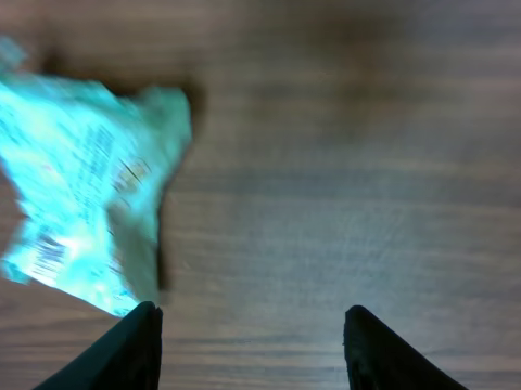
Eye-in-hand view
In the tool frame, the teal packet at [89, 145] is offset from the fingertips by 6.1cm left, 3.5cm up and 4.7cm forward.
